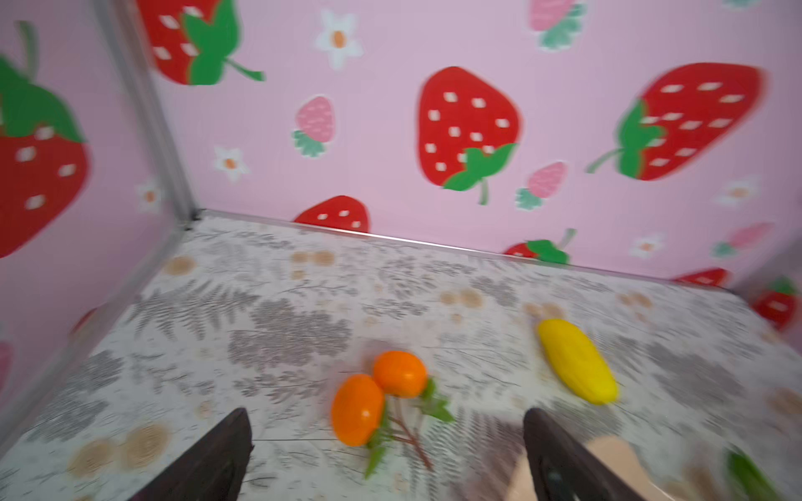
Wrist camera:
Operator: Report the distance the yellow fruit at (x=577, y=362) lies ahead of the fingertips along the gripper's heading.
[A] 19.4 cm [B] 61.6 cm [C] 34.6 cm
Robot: A
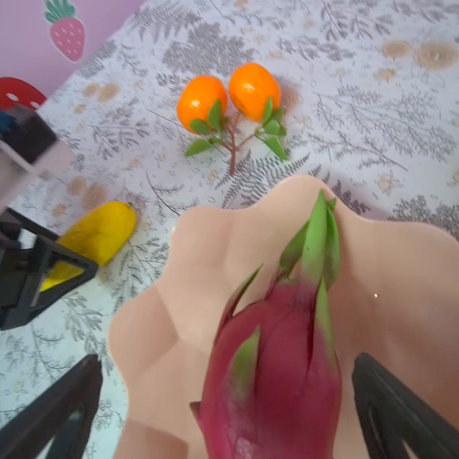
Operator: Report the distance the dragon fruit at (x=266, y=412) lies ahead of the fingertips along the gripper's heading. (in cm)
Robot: 1.5 cm
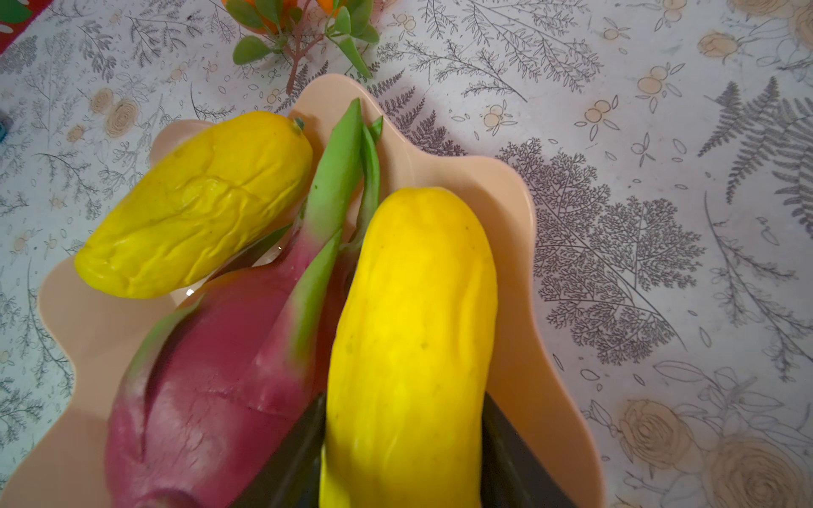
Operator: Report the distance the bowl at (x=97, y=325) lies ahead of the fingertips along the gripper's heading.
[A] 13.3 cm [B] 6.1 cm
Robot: B
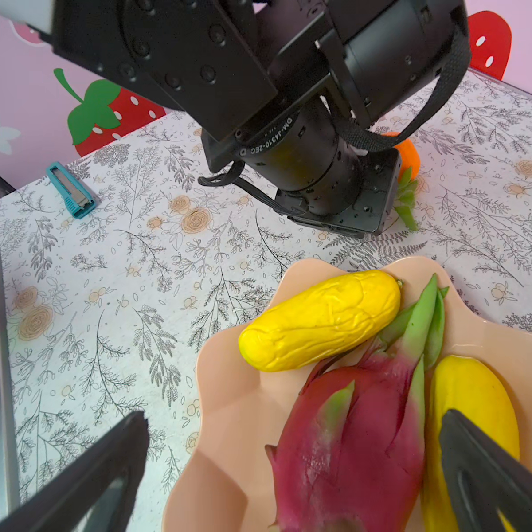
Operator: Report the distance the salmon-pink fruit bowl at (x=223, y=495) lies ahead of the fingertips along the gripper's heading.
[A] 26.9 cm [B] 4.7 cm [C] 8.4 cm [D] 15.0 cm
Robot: B
